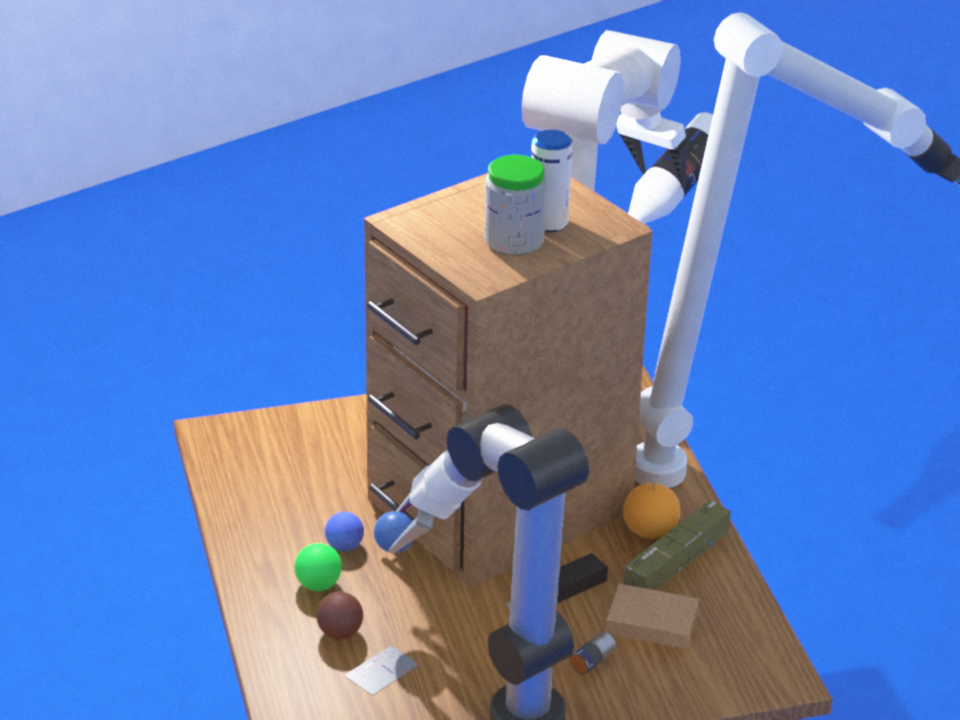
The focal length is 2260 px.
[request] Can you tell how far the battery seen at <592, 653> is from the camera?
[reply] 3.04 meters.
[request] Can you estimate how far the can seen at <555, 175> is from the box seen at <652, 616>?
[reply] 0.62 meters.
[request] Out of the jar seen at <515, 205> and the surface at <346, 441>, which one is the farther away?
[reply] The surface at <346, 441>.
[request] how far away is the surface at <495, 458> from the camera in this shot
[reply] 2.80 meters.
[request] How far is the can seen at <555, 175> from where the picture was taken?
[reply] 3.01 meters.
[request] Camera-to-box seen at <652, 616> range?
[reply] 3.12 meters.
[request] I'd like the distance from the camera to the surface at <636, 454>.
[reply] 3.41 meters.
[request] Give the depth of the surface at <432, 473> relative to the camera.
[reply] 2.95 meters.
